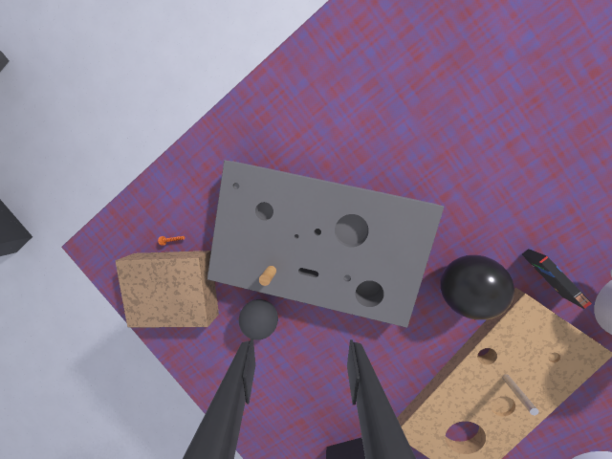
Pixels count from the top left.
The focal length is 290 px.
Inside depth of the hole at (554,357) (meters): 0.003 m
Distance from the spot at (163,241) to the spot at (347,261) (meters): 0.194 m
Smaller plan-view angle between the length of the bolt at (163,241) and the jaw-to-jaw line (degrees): 10°
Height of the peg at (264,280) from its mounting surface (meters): 0.025 m
